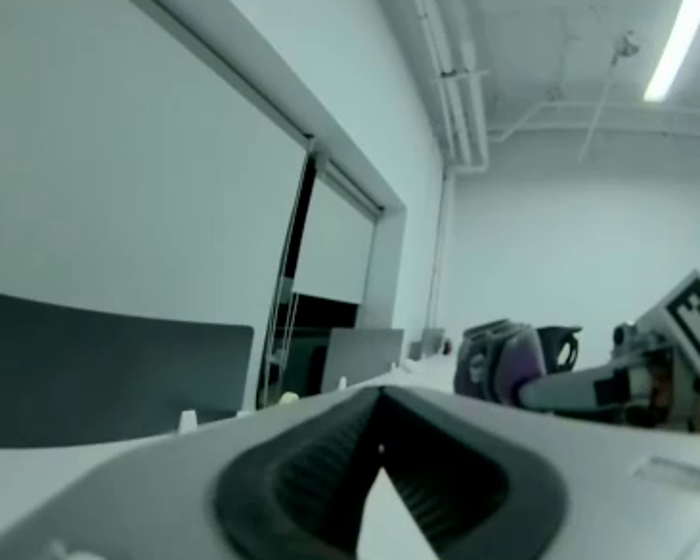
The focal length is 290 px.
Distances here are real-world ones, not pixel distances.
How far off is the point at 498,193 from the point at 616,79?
1.791 meters

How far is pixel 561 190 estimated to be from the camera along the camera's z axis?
248.8 cm

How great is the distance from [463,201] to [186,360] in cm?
301.4

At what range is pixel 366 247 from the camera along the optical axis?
1794mm

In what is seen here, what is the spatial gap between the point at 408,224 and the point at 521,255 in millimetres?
1548

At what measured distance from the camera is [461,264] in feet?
9.335

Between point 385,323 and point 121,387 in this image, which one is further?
point 385,323

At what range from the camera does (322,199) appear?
1.329 m

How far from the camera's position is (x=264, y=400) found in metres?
1.060

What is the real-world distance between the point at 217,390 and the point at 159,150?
0.604 meters

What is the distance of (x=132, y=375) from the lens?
465mm

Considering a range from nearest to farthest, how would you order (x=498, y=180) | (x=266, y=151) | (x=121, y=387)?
(x=121, y=387) < (x=266, y=151) < (x=498, y=180)

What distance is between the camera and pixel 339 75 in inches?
38.62

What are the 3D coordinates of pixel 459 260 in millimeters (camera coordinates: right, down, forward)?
(1139, -186, 2859)

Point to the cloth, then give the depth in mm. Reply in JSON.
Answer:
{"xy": [500, 358], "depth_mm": 201}

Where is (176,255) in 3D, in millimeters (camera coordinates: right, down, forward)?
(-460, -58, 708)

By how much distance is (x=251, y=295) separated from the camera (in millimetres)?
968

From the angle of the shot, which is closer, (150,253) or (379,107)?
(150,253)
